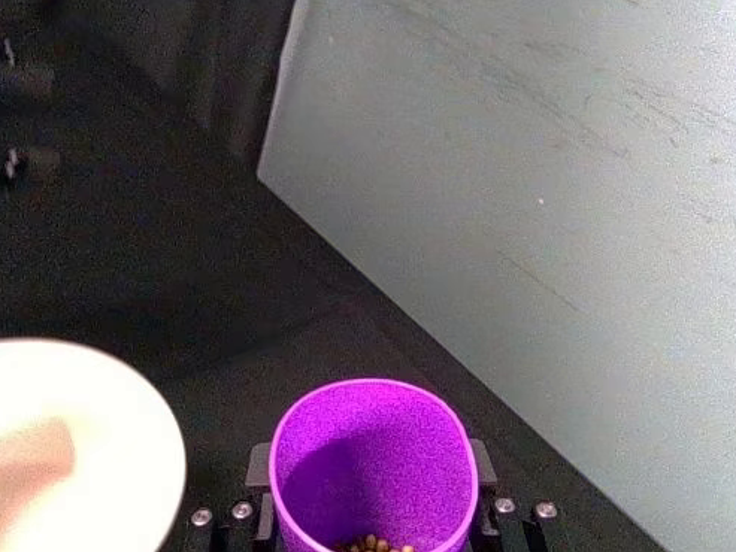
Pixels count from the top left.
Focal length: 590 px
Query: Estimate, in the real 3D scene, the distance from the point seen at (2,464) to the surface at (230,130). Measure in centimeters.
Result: The real-world distance between the point seen at (2,464) and the surface at (230,130) is approximately 76.3 cm.
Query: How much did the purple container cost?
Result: Can't tell from the photo.
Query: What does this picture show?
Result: A gripper holds a purple container with small brown pieces in it above a dark surface, with a round white object at the left and a pale grey panel at the right.
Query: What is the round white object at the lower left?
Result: It looks like a white dish, such as a bowl or plate, but it's only partly in view.
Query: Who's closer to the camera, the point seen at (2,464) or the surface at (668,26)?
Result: The nearer to the camera, of the point seen at (2,464) and the surface at (668,26), is the point seen at (2,464).
